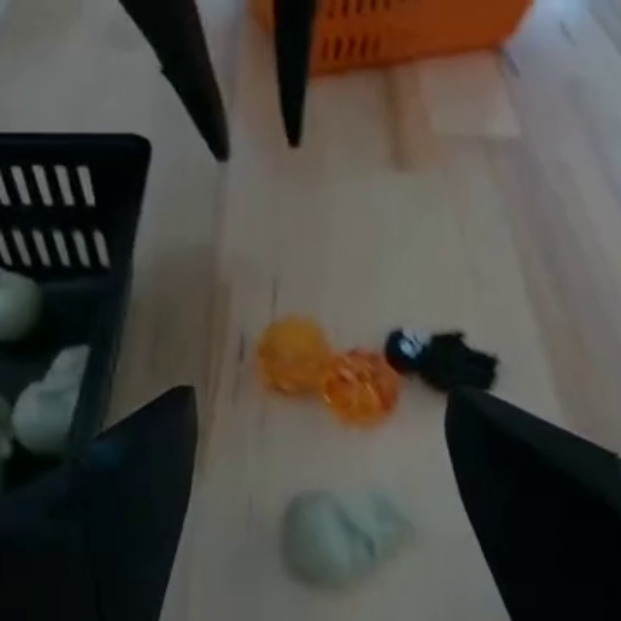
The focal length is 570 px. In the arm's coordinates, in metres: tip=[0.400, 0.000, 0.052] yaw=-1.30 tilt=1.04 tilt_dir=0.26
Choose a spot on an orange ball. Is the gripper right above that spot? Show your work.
Orange ball: pixel (361, 382)
Where the gripper would land: (299, 513)
Error right in the image ≈ 0.020 m
Error up in the image ≈ 0.037 m
Image right, in the arm's axes = (cos(yaw), sin(yaw)) = (cos(-1.30), sin(-1.30)) = (0.267, -0.964)
Image up, in the arm's axes = (-sin(yaw), cos(yaw)) = (0.964, 0.267)
Move = error right × image right + error up × image up = 0.020 × (0.267, -0.964) + 0.037 × (0.964, 0.267) = (0.041, -0.009) m
Goal = tip + move = (0.400, 0.000) + (0.041, -0.009) = (0.441, -0.009) m
Length of the move = √(0.041² + (-0.009)²) = 0.042 m
Lined up (within 0.02 m)? 0.042 ≥ 0.02, so no
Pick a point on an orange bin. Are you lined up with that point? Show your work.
Orange bin: pixel (373, 33)
Where the gripper would land: (299, 513)
Error right in the image ≈ 0.042 m
Error up in the image ≈ 0.222 m
Image right, in the arm's axes = (cos(yaw), sin(yaw)) = (cos(-1.30), sin(-1.30)) = (0.267, -0.964)
Image up, in the arm's axes = (-sin(yaw), cos(yaw)) = (0.964, 0.267)
Move = error right × image right + error up × image up = 0.042 × (0.267, -0.964) + 0.222 × (0.964, 0.267) = (0.225, 0.019) m
Goal = tip + move = (0.400, 0.000) + (0.225, 0.019) = (0.625, 0.019) m
Length of the move = √(0.225² + 0.019²) = 0.226 m
Lined up (within 0.02 m)? 0.226 ≥ 0.02, so no
